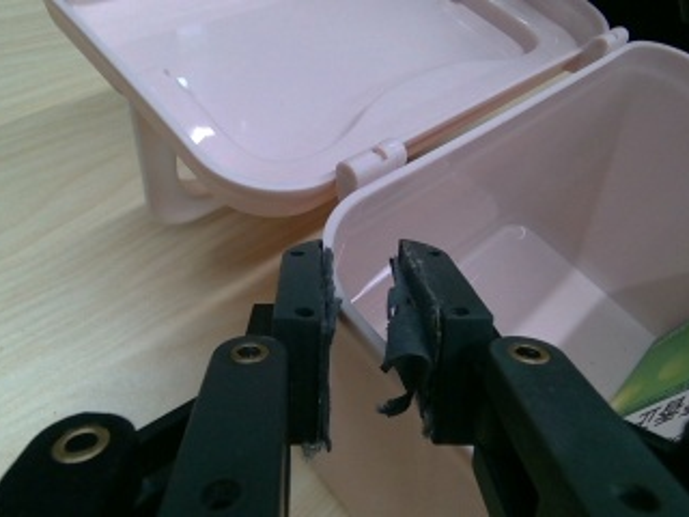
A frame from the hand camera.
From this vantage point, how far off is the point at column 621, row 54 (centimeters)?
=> 20.4 cm.
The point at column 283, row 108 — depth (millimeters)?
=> 189 mm.
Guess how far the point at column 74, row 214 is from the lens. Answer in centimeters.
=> 24.4 cm.
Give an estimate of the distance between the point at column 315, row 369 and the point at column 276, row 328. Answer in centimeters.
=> 1.0 cm.
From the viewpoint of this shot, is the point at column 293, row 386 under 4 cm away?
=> No.
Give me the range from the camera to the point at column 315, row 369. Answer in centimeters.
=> 8.0 cm.
